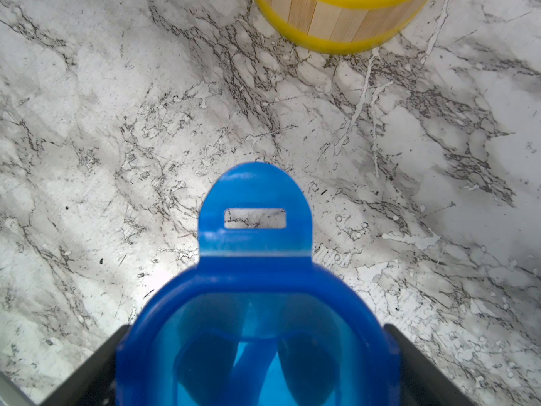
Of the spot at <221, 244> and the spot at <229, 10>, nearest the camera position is the spot at <221, 244>.
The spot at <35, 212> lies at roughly 21 cm from the camera.
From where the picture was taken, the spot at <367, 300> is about 22 cm away.
